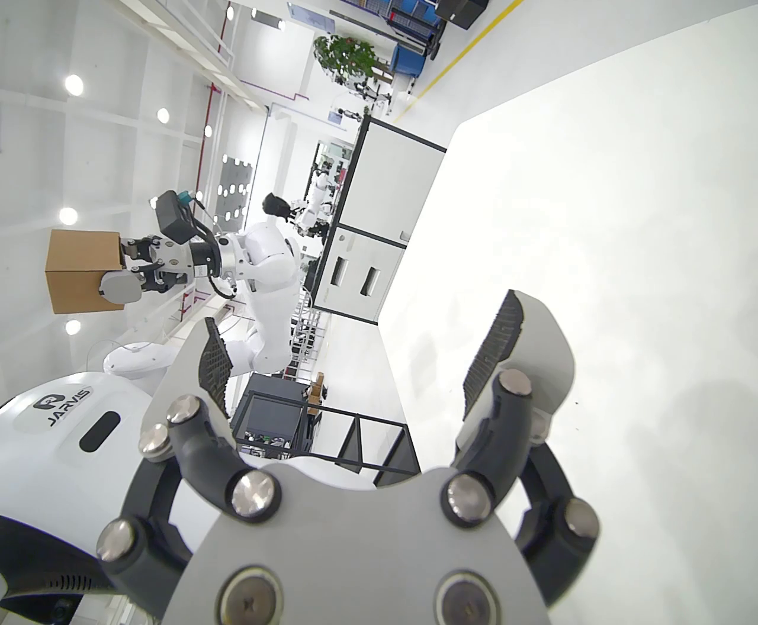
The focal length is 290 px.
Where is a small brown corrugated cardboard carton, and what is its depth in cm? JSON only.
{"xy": [80, 257], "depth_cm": 35.6}
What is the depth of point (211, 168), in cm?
577.9
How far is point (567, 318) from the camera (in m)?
0.270
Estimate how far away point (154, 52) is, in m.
4.134
